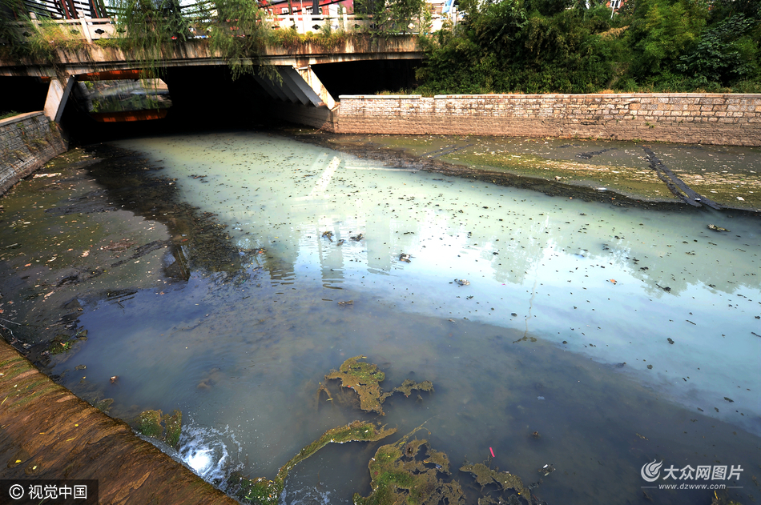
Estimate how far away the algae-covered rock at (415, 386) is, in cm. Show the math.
Edges: (393, 391), (431, 381)
Actual size ≈ 35.6 cm
Size in pixels = √((431 - 393)² + (391 - 381)²) = 39 px
Focal length ≈ 370 px
Distance from the camera = focal length × actual size / size in pixels = 370 × 35.6 / 39 = 337.7 cm
